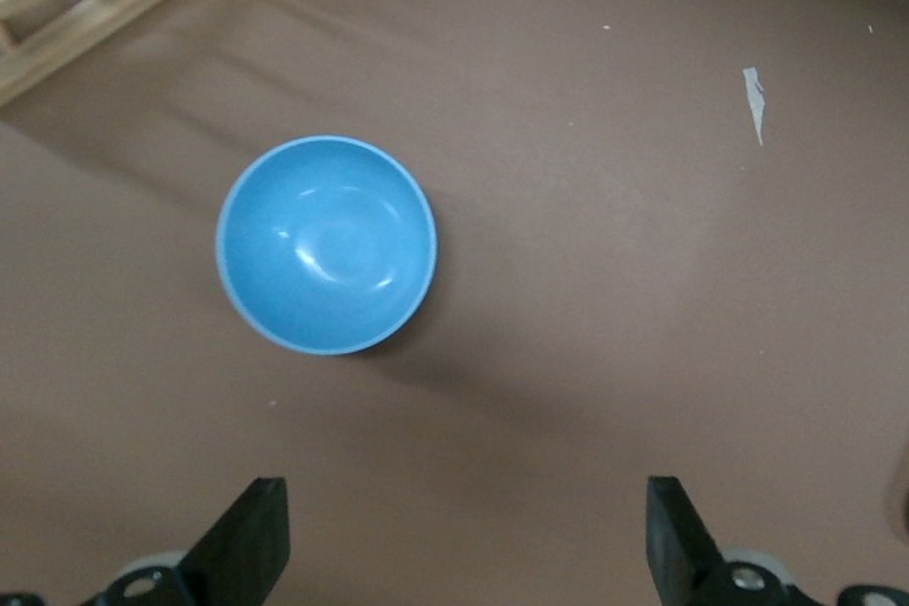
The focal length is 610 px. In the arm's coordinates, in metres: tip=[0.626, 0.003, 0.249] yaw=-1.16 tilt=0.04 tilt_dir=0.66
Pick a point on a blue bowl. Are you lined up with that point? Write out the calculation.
Blue bowl: pixel (325, 229)
Spot straight below the gripper: (498, 331)
Gap right in the image ~ -0.115 m
Gap up in the image ~ 0.074 m
Image right, in the arm's axes = (cos(yaw), sin(yaw)) = (cos(-1.16), sin(-1.16)) = (0.399, -0.917)
Image up, in the arm's axes = (-sin(yaw), cos(yaw)) = (0.917, 0.399)
Move = gap right * image right + gap up * image up = -0.115 * (0.399, -0.917) + 0.074 * (0.917, 0.399) = (0.022, 0.135) m
New position = tip + move = (0.626, 0.003) + (0.022, 0.135) = (0.648, 0.138) m
Distance to move = sqrt(0.022**2 + 0.135**2) = 0.137 m
Lined up (within 0.02 m)? 0.137 >= 0.02, so no
